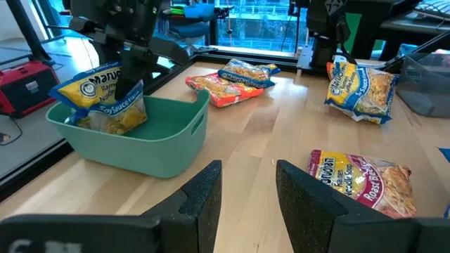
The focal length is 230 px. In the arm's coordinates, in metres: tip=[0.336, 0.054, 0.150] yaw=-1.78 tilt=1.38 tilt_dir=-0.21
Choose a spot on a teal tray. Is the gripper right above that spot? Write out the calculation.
Teal tray: at (155, 150)
Going straight down, the gripper lands: below the picture
Gap right in the picture ≈ -0.095 m
Gap up in the picture ≈ 0.136 m
Picture right, in the arm's axes = (cos(yaw), sin(yaw)) = (cos(-1.78), sin(-1.78)) = (-0.208, -0.978)
Picture up, in the arm's axes = (-sin(yaw), cos(yaw)) = (0.978, -0.208)
Move = gap right × picture right + gap up × picture up = -0.095 × (-0.208, -0.978) + 0.136 × (0.978, -0.208) = (0.153, 0.065) m
Target = tip + move = (0.336, 0.054) + (0.153, 0.065) = (0.489, 0.119) m
Length of the move = √(0.153² + 0.065²) = 0.166 m
Lined up (within 0.02 m)? 0.166 ≥ 0.02, so no
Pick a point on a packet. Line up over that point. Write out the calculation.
Packet: at (369, 179)
Going straight down, the gripper lands: below the picture
Gap right in the picture ≈ 0.154 m
Gap up in the picture ≈ 0.109 m
Picture right, in the arm's axes = (cos(yaw), sin(yaw)) = (cos(-1.78), sin(-1.78)) = (-0.208, -0.978)
Picture up, in the arm's axes = (-sin(yaw), cos(yaw)) = (0.978, -0.208)
Move = gap right × picture right + gap up × picture up = 0.154 × (-0.208, -0.978) + 0.109 × (0.978, -0.208) = (0.075, -0.173) m
Target = tip + move = (0.336, 0.054) + (0.075, -0.173) = (0.411, -0.119) m
Length of the move = √(0.075² + (-0.173)²) = 0.189 m
Lined up to begin with (within 0.02 m)? 0.189 ≥ 0.02, so no
